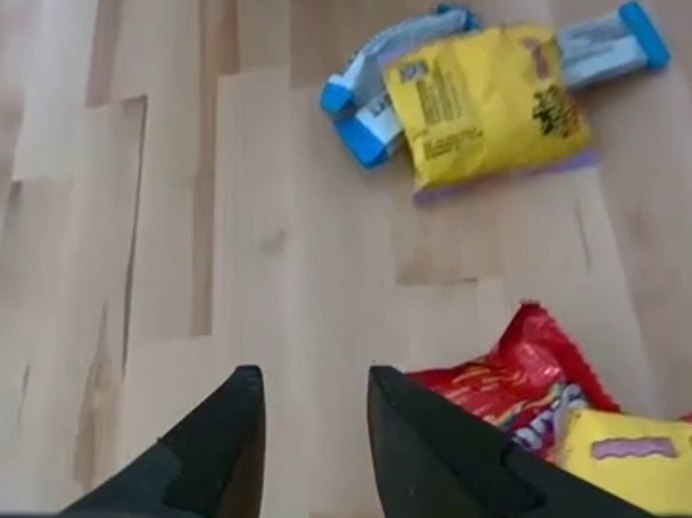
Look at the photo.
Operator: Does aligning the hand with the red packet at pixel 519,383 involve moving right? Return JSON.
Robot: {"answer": true}
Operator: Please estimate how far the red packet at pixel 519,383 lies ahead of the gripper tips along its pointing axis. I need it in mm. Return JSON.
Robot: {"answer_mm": 95}
